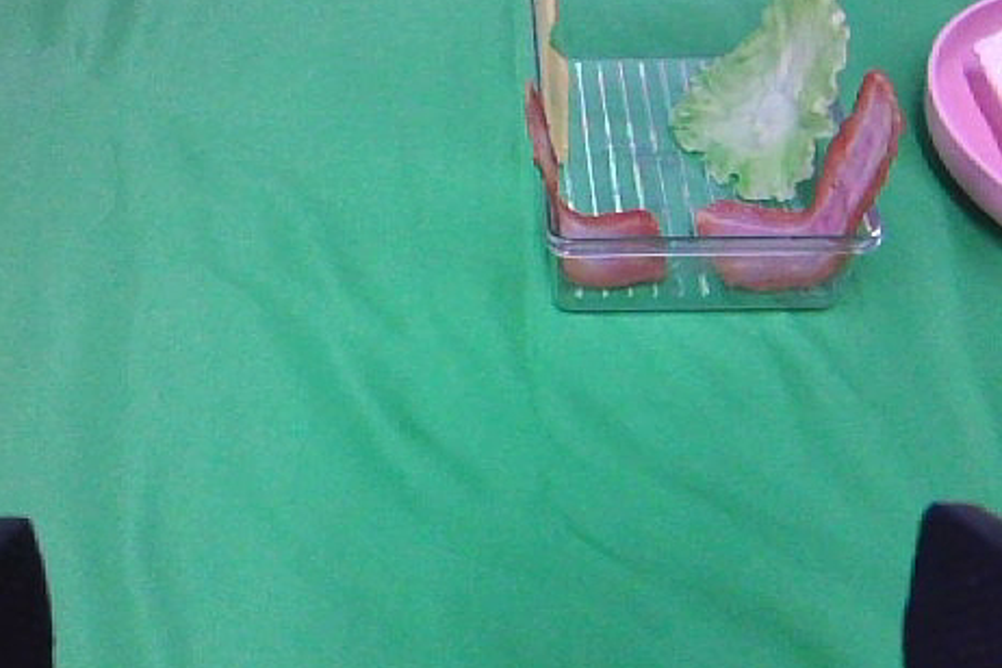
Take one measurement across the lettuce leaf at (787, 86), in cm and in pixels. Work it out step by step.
True size ≈ 9.0 cm
Edge pixels: (709, 174), (845, 22)
Size in the image = √((845 - 709)² + (174 - 22)²) = 204 px
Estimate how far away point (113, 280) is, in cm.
47.1
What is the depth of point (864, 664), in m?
0.364
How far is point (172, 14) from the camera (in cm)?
59.3
